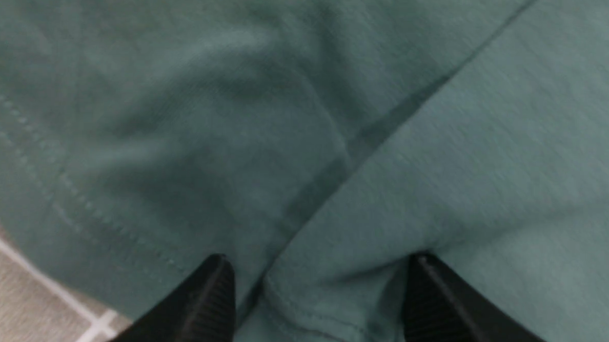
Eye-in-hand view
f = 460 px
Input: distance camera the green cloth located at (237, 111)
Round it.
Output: 4 inches.
